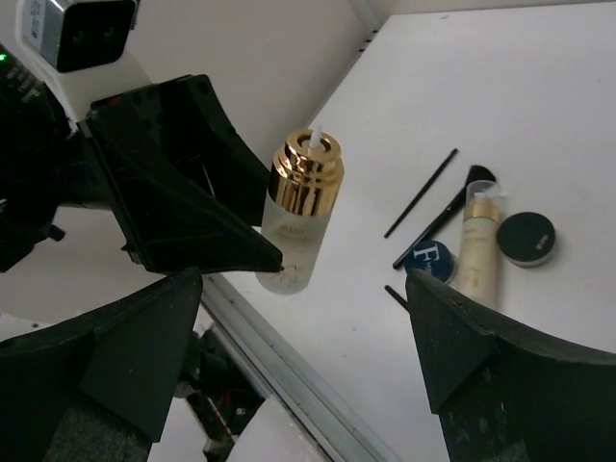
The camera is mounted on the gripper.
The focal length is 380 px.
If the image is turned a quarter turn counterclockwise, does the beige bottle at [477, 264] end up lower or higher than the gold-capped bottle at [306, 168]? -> Higher.
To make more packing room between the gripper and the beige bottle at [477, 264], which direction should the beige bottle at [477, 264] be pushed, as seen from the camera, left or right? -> Right.
